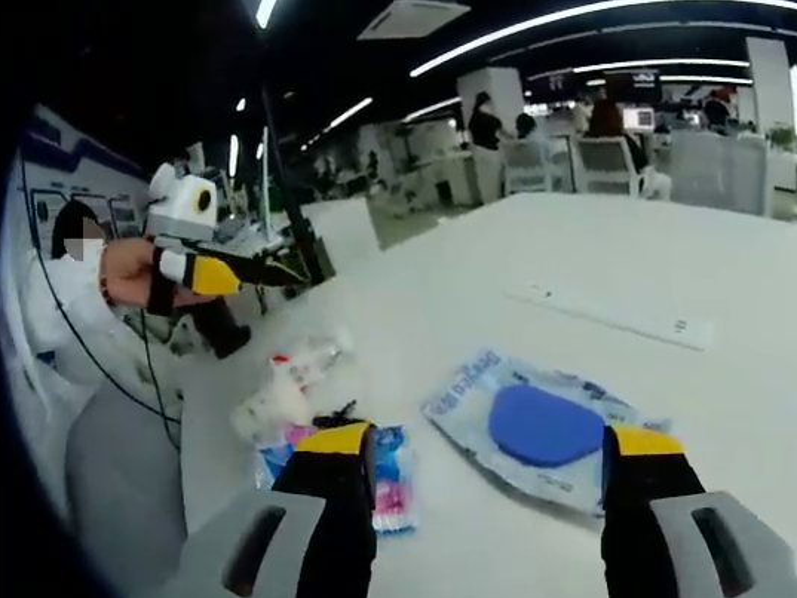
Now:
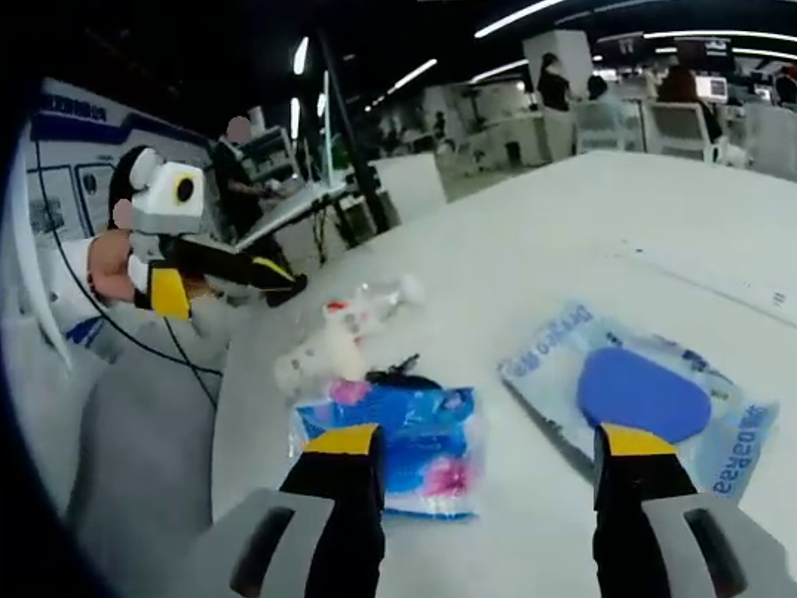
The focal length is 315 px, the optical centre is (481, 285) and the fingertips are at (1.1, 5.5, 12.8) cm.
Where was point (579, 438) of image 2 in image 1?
[492, 462]
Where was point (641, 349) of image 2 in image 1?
[545, 384]
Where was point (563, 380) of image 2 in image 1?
[476, 415]
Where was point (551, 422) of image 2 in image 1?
[467, 449]
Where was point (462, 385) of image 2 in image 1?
[393, 424]
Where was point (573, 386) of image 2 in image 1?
[485, 420]
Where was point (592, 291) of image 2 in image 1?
[503, 335]
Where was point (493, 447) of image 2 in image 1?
[421, 474]
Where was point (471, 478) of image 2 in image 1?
[407, 499]
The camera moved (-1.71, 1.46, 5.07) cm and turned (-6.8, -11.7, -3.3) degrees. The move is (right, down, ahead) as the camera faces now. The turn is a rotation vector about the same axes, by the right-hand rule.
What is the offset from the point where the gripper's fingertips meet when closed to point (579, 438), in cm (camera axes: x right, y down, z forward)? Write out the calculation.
Same point in image 1: (492, 462)
Lens distortion: too large to triangulate
Estimated depth ≈ 18.0 cm
Right of the camera ≈ 6.3 cm
Down from the camera ≈ 9.9 cm
From the fingertips = (right, down, depth) - fingertips = (6.3, 9.9, 18.0) - (1.1, 5.5, 12.8) = (5.2, 4.4, 5.2) cm
Is that point where the fingertips would close? no
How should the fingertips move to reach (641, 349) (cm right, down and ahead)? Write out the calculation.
Same point in image 1: (545, 384)
Lens distortion: too large to triangulate
Estimated depth ≈ 23.3 cm
Right of the camera ≈ 13.3 cm
Down from the camera ≈ 5.3 cm
From the fingertips = (right, down, depth) - fingertips = (13.3, 5.3, 23.3) - (1.1, 5.5, 12.8) = (12.2, -0.2, 10.5) cm
Is that point where the fingertips would close? no
